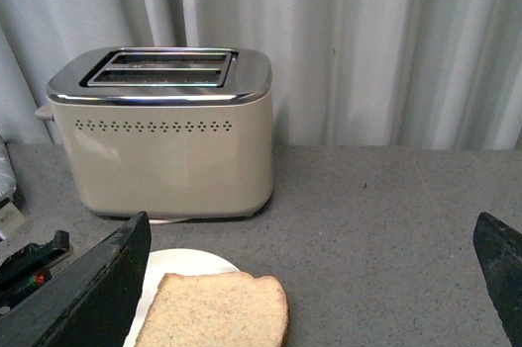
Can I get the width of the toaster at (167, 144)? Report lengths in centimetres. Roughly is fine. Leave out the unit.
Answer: 24
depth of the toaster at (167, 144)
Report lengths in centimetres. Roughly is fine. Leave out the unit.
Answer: 43
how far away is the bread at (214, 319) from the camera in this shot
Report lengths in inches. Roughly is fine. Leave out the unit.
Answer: 14
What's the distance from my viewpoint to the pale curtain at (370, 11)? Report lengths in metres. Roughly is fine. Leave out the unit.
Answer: 0.57
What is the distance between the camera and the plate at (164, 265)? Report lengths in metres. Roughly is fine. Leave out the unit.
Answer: 0.43
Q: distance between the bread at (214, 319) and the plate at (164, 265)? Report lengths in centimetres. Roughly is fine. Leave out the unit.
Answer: 10
